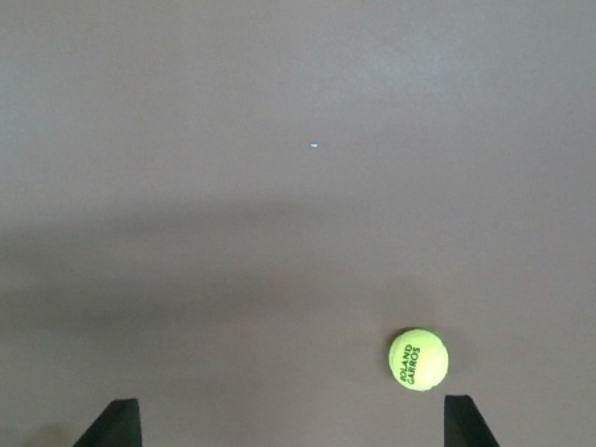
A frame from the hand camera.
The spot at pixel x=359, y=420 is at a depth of 0.651 m.
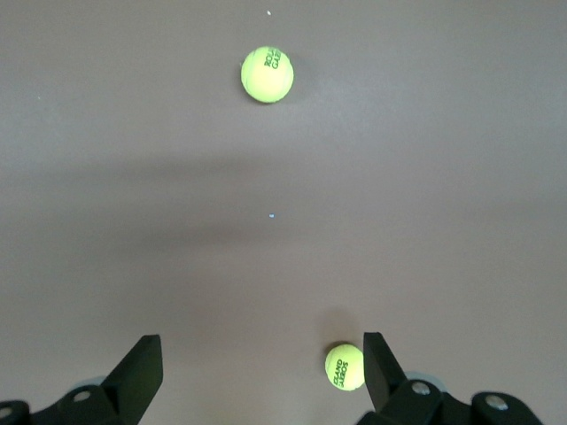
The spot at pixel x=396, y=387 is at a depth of 0.112 m.
